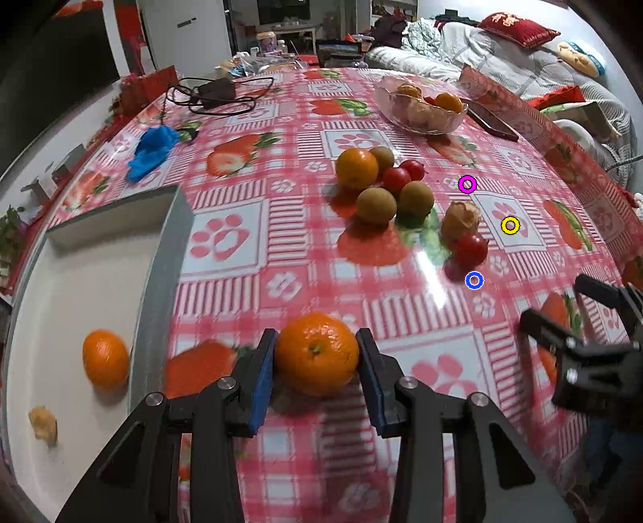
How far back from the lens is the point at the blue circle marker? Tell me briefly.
Looks like 5.6 in.
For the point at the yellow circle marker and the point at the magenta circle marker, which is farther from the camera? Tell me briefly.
The point at the magenta circle marker is the farther one.
